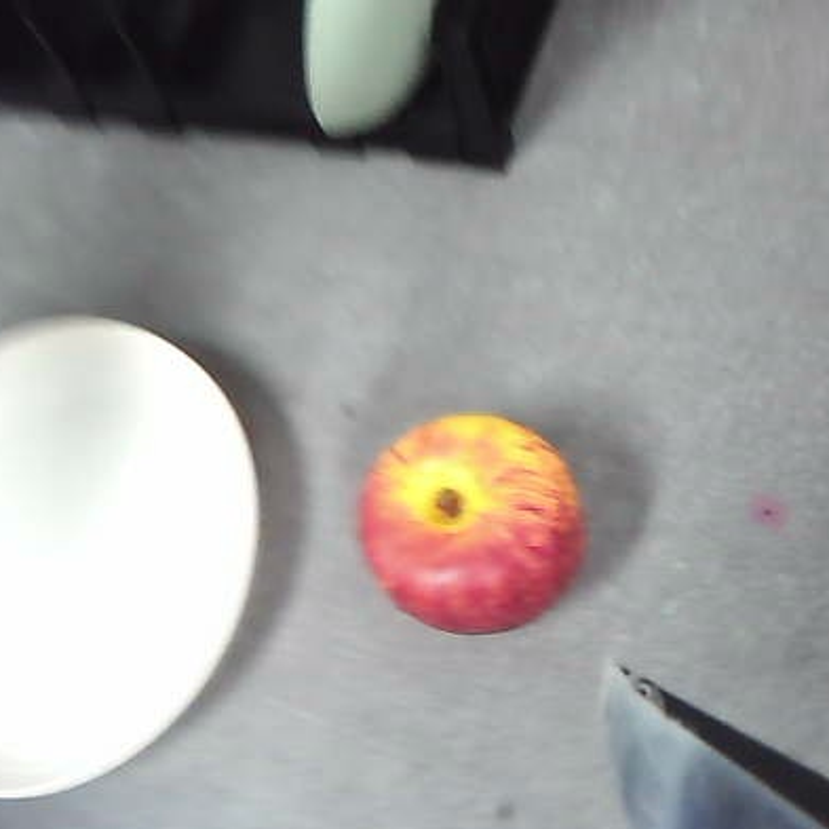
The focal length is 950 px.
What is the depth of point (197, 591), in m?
0.387
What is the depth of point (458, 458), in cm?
29.8
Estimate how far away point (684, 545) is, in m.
0.327
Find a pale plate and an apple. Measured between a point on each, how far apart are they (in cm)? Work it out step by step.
Pale plate: pixel (47, 526), depth: about 42.4 cm
Apple: pixel (469, 505), depth: about 29.3 cm
Offset in the image plane: about 16.6 cm
Depth offset = 42.4 - 29.3 = 13.1 cm
Straight-line distance = sqrt(offset in the image plane^2 + depth offset^2) = sqrt(16.6^2 + 13.1^2) = 21.1 cm
